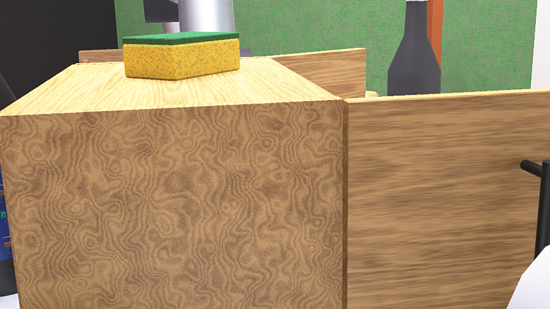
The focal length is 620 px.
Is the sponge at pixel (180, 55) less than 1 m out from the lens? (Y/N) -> Y
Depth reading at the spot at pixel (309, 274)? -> ~0.45 m
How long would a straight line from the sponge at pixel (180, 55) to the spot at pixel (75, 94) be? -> ~0.11 m
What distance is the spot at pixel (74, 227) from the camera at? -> ~0.42 m
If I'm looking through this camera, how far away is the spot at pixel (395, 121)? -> ~0.43 m
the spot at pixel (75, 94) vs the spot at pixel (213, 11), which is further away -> the spot at pixel (213, 11)
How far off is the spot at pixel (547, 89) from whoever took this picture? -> ~0.45 m
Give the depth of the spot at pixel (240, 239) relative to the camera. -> ~0.44 m
